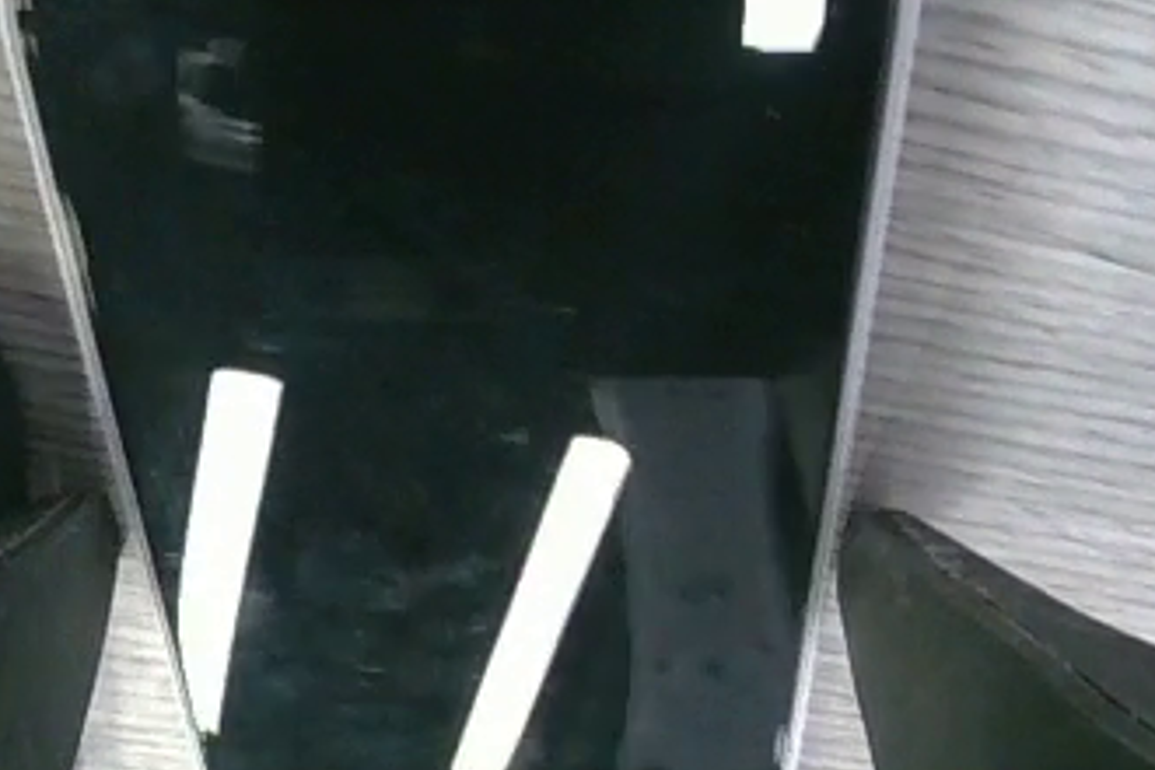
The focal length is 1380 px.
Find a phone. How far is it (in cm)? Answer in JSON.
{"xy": [467, 155], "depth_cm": 11.6}
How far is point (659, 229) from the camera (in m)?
0.120
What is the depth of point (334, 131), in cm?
11.5
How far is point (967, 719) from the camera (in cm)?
11.0
